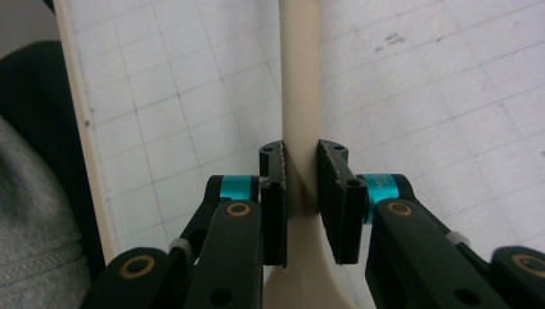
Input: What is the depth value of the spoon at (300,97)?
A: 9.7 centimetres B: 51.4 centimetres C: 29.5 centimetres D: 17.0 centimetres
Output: A
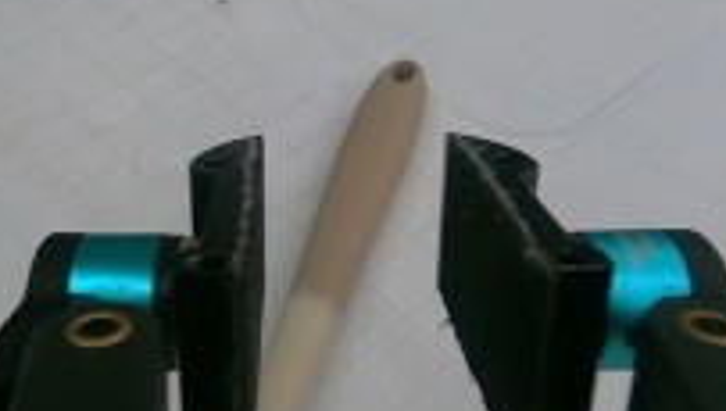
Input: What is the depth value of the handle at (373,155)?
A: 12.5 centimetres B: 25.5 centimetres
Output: B
